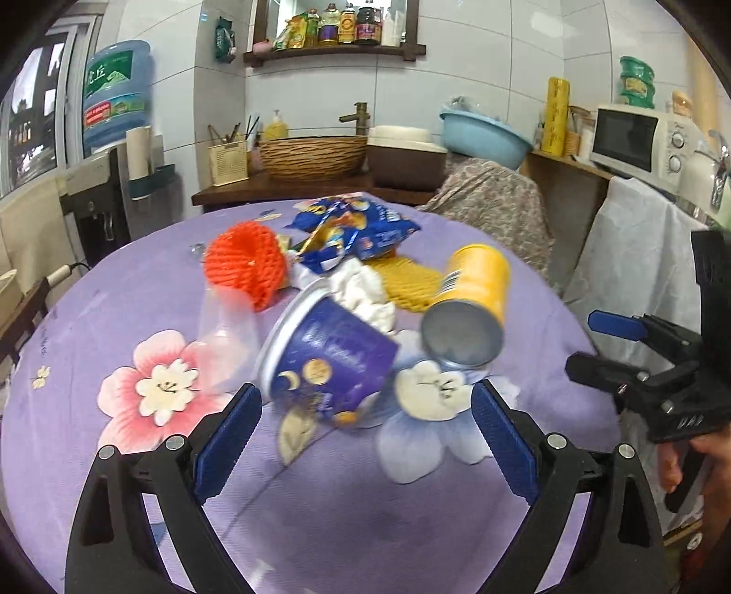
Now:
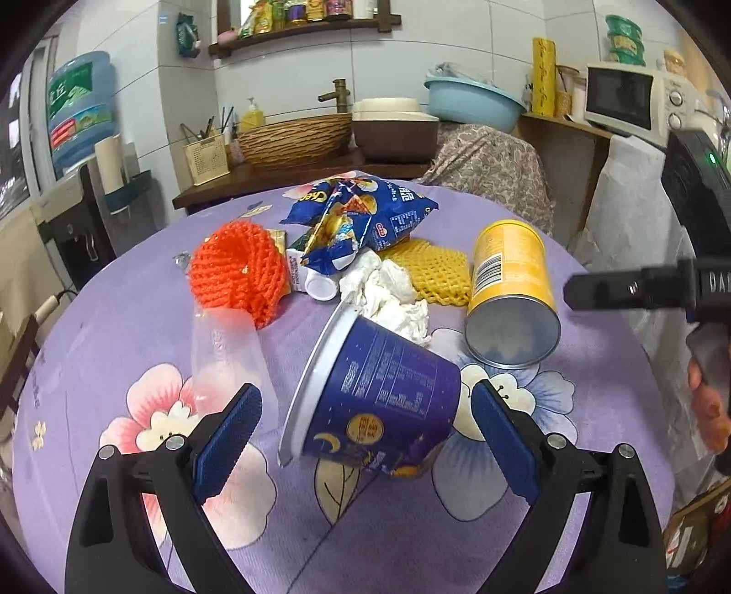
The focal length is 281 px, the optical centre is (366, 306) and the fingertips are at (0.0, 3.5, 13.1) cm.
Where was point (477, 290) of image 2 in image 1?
[436, 296]
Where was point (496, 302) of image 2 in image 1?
[446, 304]
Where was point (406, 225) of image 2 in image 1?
[389, 242]
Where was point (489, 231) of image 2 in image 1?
[460, 252]
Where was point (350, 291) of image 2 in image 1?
[334, 288]
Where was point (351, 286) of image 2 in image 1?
[333, 284]
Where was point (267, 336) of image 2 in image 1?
[262, 318]
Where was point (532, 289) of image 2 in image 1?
[481, 298]
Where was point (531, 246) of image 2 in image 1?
[492, 266]
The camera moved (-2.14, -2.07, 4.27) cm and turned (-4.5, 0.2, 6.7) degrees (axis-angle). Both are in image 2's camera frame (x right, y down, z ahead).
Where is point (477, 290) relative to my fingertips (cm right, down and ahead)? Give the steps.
Same point in image 1: (436, 296)
Lens distortion: too large to triangulate
Depth by eye ≈ 17.4 cm
Right of the camera ≈ 7.3 cm
Down from the camera ≈ -1.0 cm
Offset = (right, down, depth) − fingertips = (7.3, -1.0, 17.4) − (0.0, 3.5, 13.1) = (7.3, -4.5, 4.3) cm
Would the fingertips close on that exact spot? no
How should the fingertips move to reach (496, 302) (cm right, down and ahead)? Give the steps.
Same point in image 1: (446, 304)
Lens distortion: too large to triangulate
Depth by eye ≈ 15.6 cm
Right of the camera ≈ 7.8 cm
Down from the camera ≈ -0.2 cm
Offset = (right, down, depth) − fingertips = (7.8, -0.2, 15.6) − (0.0, 3.5, 13.1) = (7.8, -3.7, 2.5) cm
Would the fingertips close on that exact spot? no
